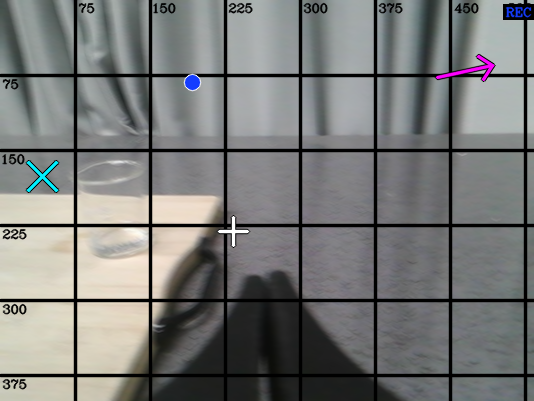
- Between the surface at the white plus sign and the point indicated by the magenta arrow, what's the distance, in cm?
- 52.4 cm
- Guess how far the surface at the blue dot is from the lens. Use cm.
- 72.5 cm
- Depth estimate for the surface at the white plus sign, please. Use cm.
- 37.7 cm
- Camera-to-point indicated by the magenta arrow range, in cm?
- 64.7 cm
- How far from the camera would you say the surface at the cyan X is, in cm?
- 53.9 cm
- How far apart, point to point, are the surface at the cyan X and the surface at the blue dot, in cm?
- 30.0 cm
